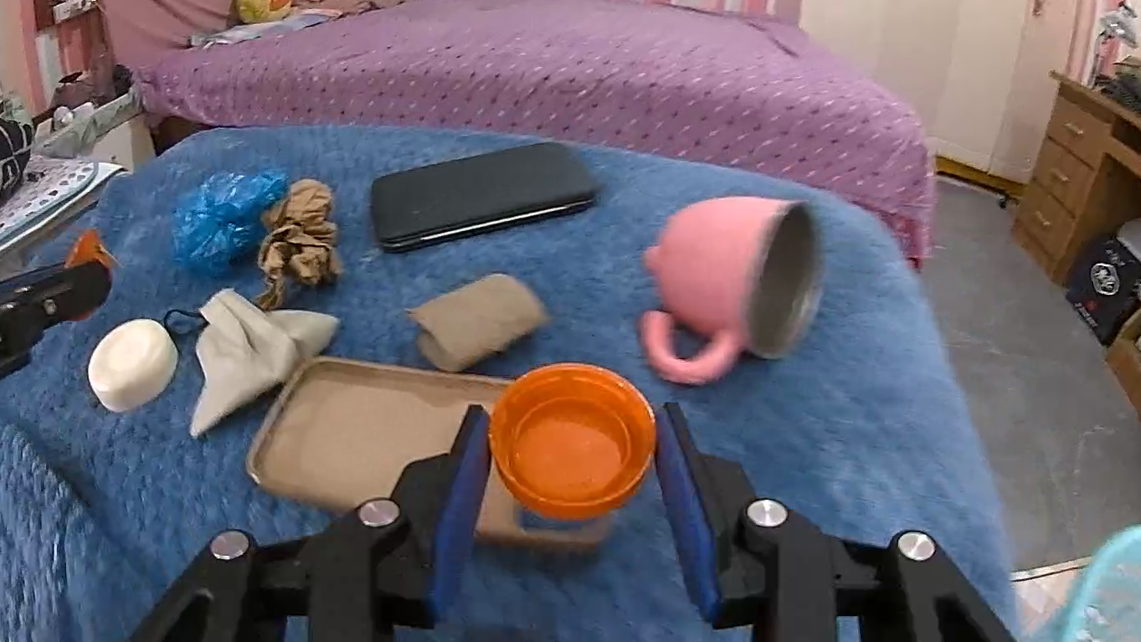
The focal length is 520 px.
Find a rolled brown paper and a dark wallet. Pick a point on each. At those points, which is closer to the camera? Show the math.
Rolled brown paper: pixel (480, 318), depth ≈ 23.5 cm
Dark wallet: pixel (480, 204), depth ≈ 33.6 cm
Depths: 23.5 < 33.6
Closer: rolled brown paper
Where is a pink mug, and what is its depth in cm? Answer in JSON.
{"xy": [736, 288], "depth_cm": 21.8}
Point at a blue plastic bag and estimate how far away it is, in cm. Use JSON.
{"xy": [226, 223], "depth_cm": 27.6}
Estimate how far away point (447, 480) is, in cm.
8.6
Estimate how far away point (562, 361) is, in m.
0.244
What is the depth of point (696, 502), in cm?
8.2
